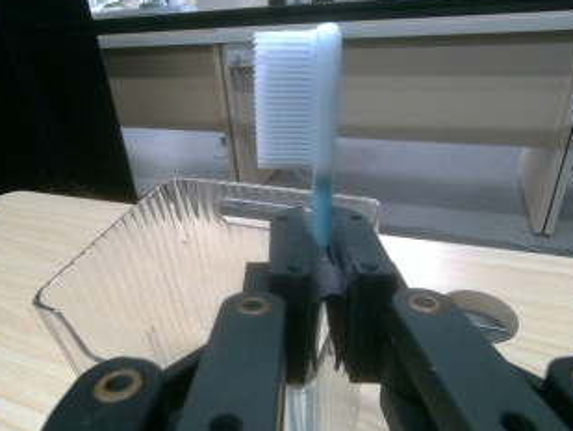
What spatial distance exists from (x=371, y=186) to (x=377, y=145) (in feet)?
1.643

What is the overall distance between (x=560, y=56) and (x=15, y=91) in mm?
1604

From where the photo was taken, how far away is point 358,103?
141.1cm

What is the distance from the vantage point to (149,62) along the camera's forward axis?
1587 millimetres

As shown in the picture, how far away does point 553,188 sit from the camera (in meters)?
1.336

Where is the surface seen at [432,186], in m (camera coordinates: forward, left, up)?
(1.805, -0.652, 0.128)

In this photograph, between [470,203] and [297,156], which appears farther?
[470,203]

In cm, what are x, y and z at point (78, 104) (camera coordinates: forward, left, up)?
(123.6, 64.6, 34.3)

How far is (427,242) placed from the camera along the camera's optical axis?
34.0cm

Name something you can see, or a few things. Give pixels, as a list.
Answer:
- toothbrush (314, 130)
- clear ribbed plastic box (156, 270)

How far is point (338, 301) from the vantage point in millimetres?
83

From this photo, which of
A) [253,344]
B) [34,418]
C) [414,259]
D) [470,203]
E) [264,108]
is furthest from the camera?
[470,203]

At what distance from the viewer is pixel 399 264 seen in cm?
31.7

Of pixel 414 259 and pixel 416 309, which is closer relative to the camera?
pixel 416 309

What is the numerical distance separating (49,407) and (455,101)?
4.454 ft

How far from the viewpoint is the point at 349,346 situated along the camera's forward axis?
0.081 metres

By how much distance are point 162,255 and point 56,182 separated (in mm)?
1363

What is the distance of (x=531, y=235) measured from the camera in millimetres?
1436
